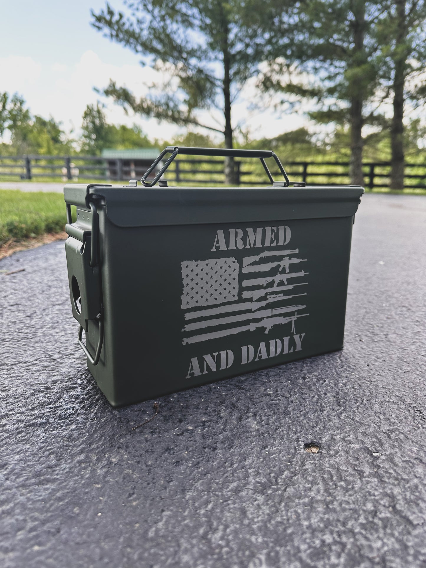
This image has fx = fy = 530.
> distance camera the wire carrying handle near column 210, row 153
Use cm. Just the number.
51.6
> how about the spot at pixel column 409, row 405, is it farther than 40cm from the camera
Yes
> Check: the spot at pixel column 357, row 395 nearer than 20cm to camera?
No
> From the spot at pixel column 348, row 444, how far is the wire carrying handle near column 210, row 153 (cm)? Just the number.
29.6
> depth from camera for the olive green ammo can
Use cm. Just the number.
48.2
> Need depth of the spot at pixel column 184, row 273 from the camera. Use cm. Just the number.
47.3
